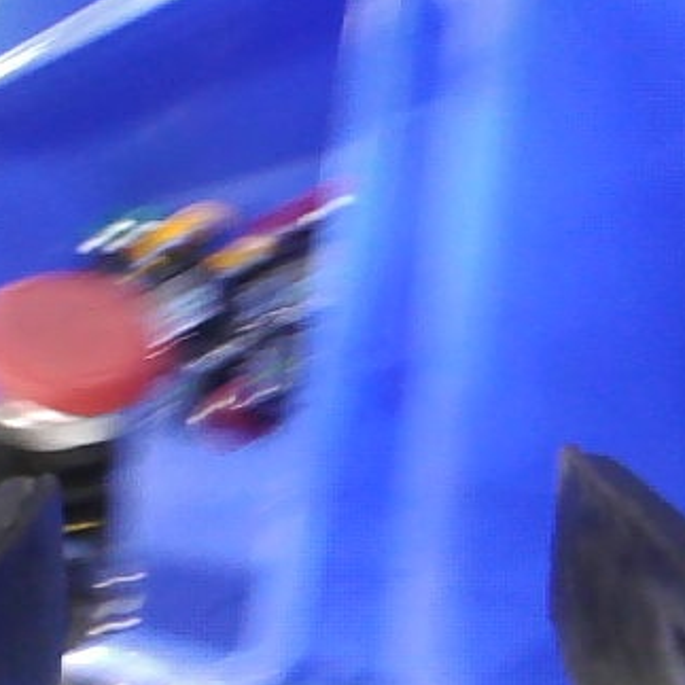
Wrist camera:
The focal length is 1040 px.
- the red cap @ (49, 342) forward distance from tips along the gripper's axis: 8.0 cm
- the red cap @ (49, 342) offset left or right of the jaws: left 4.8 cm
